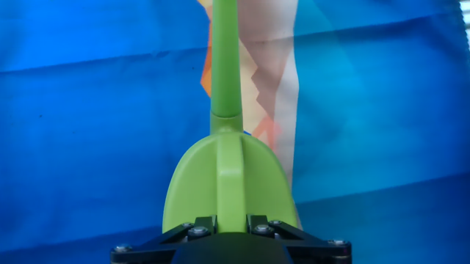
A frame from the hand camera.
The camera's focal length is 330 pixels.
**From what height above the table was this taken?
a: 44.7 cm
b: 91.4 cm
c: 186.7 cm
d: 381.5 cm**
a: 44.7 cm

